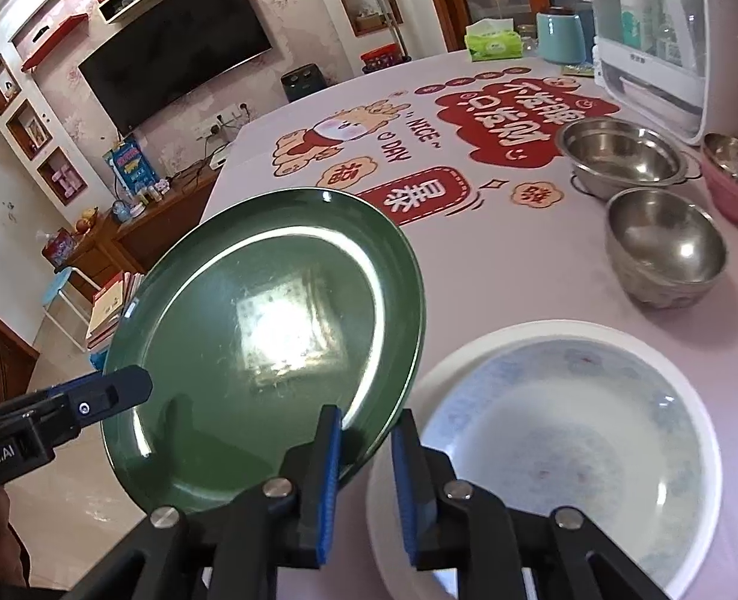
**Question:** what is distance of the spot at pixel <451, 438> to the camera
Report lengths in cm.
**Answer:** About 21.7 centimetres

**Question:** If I'm looking through this camera, how far away is the spot at pixel <633, 457> (cm)?
**Answer:** About 17.4 centimetres

**Question:** How far back from the lens is the spot at pixel <317, 345> (cm)?
**Answer:** About 15.2 centimetres

**Question:** Report the point-to-point distance between the spot at pixel <633, 457> and the spot at pixel <317, 345>. Report lengths in cm.
**Answer:** About 20.7 centimetres

**Question:** I'd like the distance from the camera to the spot at pixel <362, 130>. Report lengths in cm.
**Answer:** About 59.8 centimetres

**Question:** The spot at pixel <431, 239> to the spot at pixel <345, 159>, how far (cm)?
**Answer:** About 25.9 centimetres

**Question:** For this image, is the camera closer to the spot at pixel <345, 159> or not, when compared with the spot at pixel <283, 470>?
**Answer:** No

**Question:** Could you estimate how far the spot at pixel <431, 239> is from the camera (cm)?
**Answer:** About 36.1 centimetres

